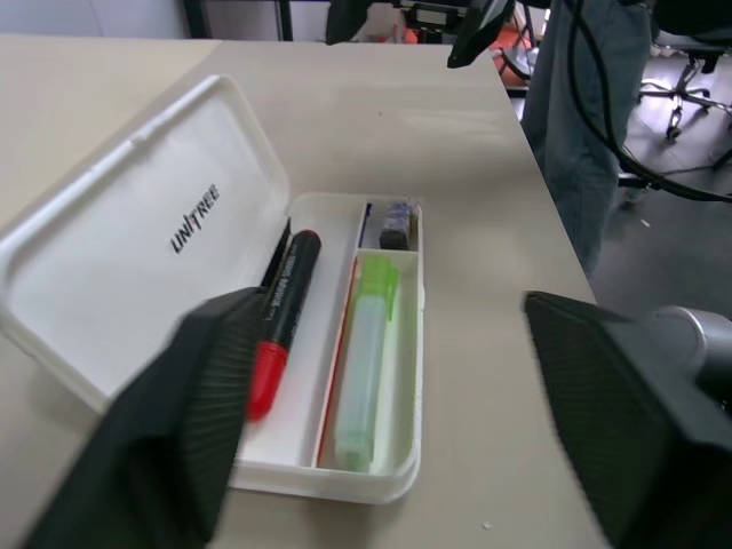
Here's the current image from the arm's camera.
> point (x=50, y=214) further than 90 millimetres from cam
Yes
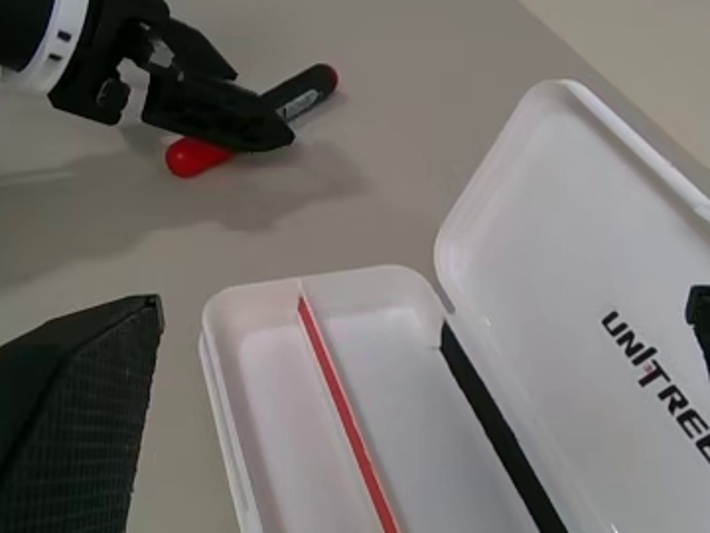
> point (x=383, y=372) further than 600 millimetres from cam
No
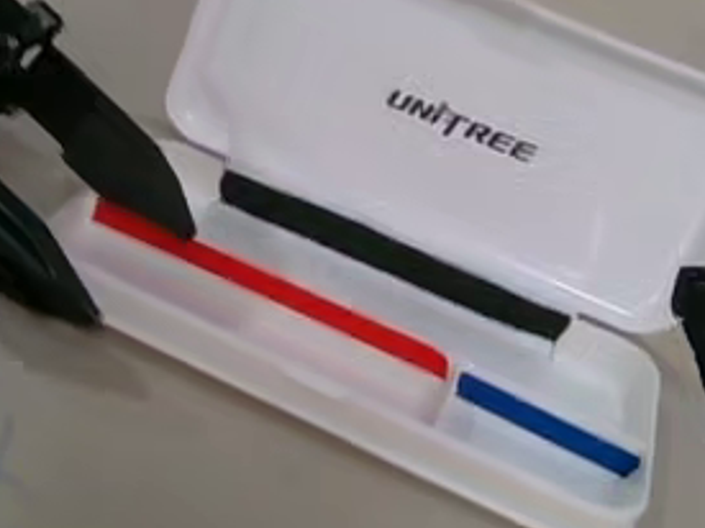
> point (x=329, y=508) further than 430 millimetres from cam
No
